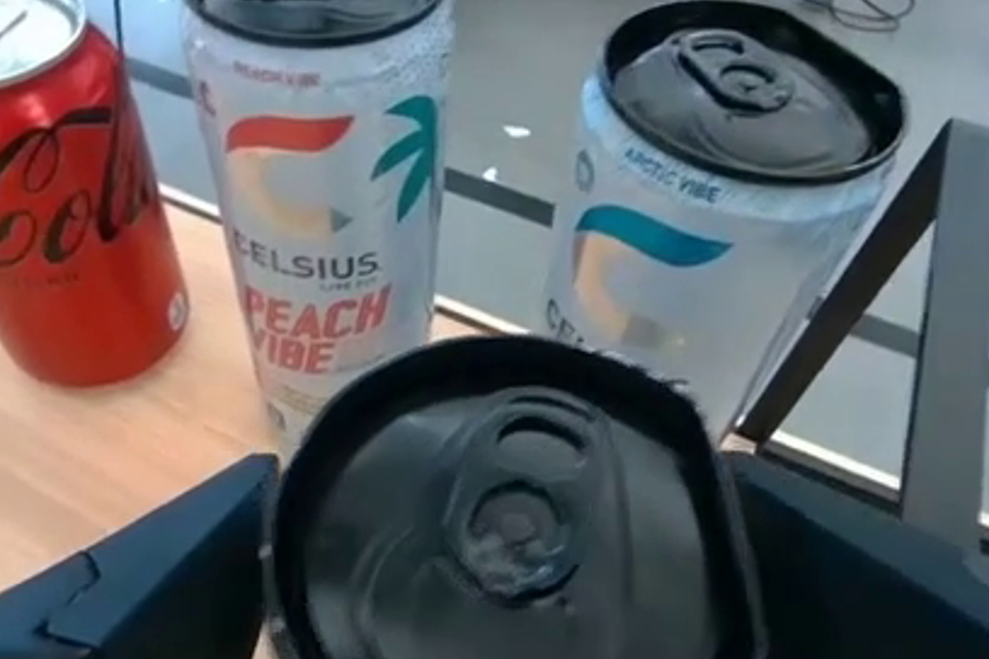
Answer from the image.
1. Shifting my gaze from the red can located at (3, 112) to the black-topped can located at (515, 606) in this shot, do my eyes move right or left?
Right
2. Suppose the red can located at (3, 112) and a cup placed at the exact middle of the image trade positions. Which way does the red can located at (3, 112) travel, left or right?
Right
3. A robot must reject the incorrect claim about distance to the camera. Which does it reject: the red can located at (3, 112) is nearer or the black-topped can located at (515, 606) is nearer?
The red can is nearer
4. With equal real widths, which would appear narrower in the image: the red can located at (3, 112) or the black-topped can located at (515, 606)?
The red can
